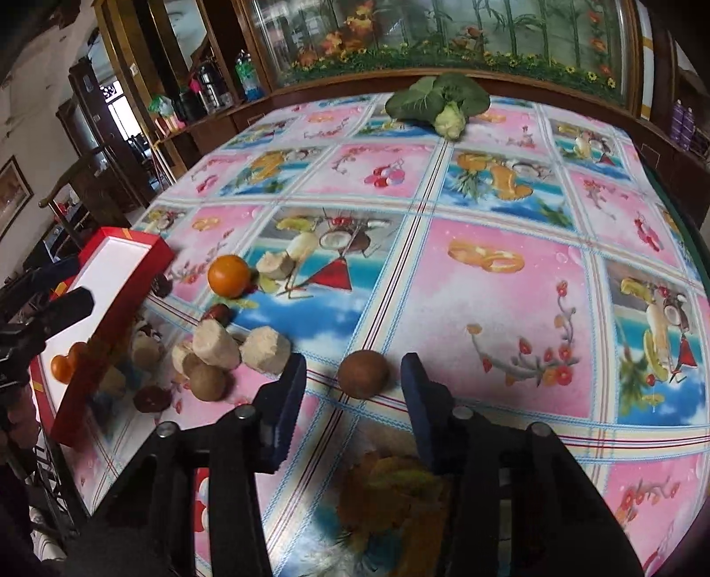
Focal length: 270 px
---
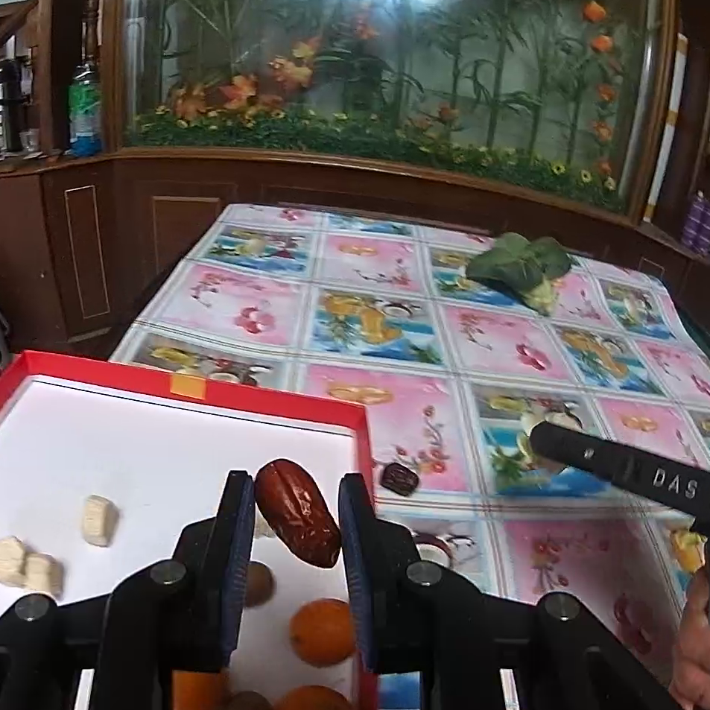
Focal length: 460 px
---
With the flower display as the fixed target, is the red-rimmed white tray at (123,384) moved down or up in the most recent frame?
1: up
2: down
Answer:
1
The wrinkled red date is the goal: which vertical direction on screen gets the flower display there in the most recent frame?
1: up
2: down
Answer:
2
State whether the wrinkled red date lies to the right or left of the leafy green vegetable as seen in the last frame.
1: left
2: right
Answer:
1
